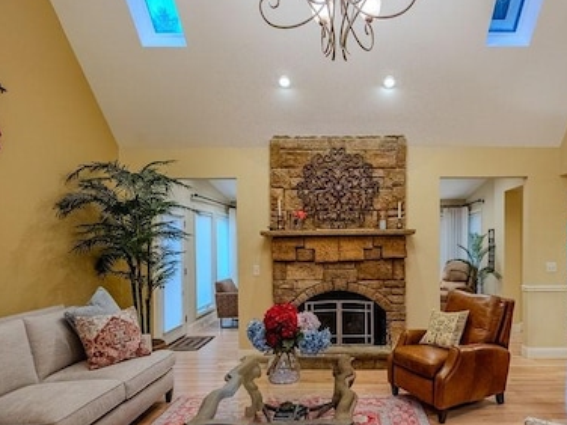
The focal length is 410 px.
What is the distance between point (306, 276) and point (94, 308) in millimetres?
2357

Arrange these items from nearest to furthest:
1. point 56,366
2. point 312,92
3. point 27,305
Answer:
point 56,366 < point 27,305 < point 312,92

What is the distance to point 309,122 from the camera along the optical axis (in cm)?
512

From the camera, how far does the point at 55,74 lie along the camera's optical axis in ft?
14.9

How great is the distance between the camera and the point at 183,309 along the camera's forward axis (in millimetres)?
6752

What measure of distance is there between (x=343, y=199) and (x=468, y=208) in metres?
4.21

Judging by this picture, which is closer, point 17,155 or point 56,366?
point 56,366

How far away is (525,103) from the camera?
449 centimetres

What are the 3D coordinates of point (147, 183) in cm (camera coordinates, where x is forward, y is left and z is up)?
(451, 135, 27)

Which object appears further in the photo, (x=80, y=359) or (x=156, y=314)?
(x=156, y=314)

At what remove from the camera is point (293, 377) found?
8.45ft

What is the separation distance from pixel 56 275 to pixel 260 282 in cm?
212

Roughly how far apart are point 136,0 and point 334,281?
11.9ft

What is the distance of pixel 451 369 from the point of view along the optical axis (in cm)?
296

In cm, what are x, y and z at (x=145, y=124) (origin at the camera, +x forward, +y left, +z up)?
(538, 160, 103)

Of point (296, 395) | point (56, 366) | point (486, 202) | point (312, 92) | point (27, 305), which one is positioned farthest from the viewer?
point (486, 202)

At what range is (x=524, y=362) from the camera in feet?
14.4

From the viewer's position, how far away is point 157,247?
4.82m

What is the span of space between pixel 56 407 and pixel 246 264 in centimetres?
292

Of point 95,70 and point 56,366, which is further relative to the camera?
point 95,70

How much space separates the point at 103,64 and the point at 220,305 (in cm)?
369

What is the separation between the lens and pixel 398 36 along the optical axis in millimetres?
4204

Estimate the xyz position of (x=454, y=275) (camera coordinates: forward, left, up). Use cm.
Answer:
(718, -322, -117)
